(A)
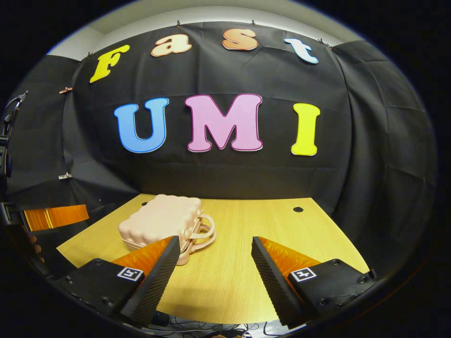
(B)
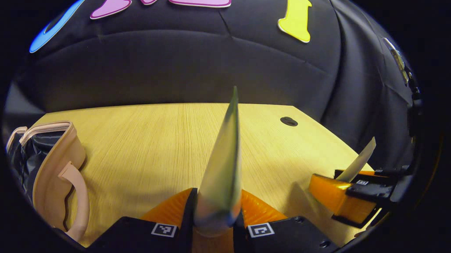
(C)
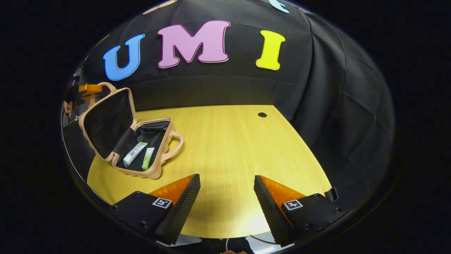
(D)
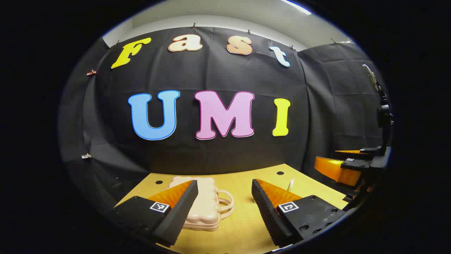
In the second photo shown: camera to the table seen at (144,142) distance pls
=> approx. 23.2 cm
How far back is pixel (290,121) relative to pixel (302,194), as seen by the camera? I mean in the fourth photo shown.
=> approx. 35.3 cm
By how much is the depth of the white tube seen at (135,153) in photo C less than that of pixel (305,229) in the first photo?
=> 17.8 cm
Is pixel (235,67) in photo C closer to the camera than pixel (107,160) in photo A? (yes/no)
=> yes
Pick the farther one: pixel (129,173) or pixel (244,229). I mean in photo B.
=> pixel (129,173)
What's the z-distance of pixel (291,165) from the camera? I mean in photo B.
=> approx. 22.3 cm
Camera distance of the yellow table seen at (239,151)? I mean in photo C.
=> approx. 42.7 cm
